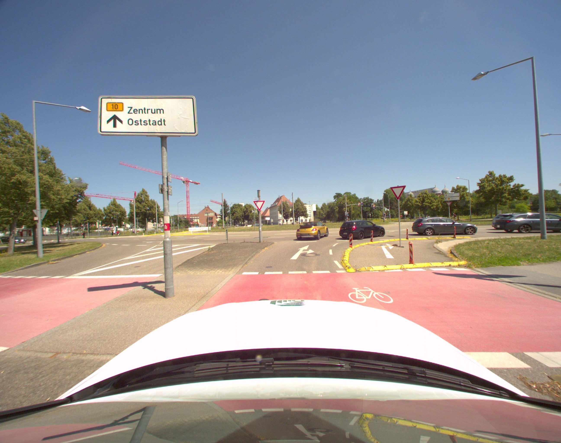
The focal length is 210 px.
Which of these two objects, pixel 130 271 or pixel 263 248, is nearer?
pixel 130 271

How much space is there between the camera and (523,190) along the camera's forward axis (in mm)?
40251

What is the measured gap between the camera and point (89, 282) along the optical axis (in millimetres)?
6279

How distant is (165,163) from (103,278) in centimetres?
495

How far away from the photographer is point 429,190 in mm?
63781

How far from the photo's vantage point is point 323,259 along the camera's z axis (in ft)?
26.3

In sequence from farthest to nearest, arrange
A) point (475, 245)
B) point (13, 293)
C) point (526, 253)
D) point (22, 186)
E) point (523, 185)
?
1. point (523, 185)
2. point (22, 186)
3. point (475, 245)
4. point (526, 253)
5. point (13, 293)

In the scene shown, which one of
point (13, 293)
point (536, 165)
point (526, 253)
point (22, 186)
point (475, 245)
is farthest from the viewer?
point (22, 186)

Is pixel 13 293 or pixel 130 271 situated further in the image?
pixel 130 271

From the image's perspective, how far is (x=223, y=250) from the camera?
11.1 m

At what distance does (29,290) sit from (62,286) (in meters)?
0.66

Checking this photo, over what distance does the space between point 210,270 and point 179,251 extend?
7584 millimetres

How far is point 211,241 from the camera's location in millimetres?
19422

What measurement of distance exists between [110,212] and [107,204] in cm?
290

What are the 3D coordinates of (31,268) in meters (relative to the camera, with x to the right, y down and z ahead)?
(-12.38, 2.33, 10.28)

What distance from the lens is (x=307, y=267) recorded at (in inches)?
270

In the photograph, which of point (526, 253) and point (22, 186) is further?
point (22, 186)

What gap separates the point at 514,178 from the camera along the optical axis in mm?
41278

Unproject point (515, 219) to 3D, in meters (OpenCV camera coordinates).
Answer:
(16.69, -0.04, 15.19)

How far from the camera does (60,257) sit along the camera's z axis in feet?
41.0

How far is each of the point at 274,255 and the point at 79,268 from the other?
8354mm

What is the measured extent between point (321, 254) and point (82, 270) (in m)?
9.98

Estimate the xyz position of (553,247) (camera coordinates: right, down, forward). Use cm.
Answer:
(1092, 110, 851)
